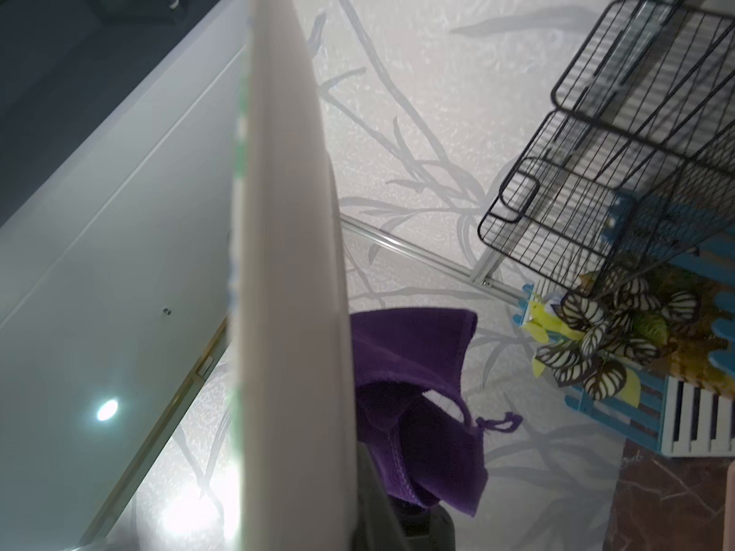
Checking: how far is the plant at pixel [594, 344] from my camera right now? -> The scene depth at the plant at pixel [594, 344] is 42.4 centimetres.
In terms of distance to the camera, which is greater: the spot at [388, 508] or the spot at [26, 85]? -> In this photo, of the spot at [388, 508] and the spot at [26, 85], the more distant one is the spot at [26, 85].
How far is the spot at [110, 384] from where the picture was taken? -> The depth of the spot at [110, 384] is 174.6 centimetres.
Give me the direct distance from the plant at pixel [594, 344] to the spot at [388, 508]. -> Going straight from the plant at pixel [594, 344] to the spot at [388, 508] covers 45.0 centimetres.
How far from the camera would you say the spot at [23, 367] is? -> Along the camera's viewing axis, the spot at [23, 367] is 128.1 centimetres out.
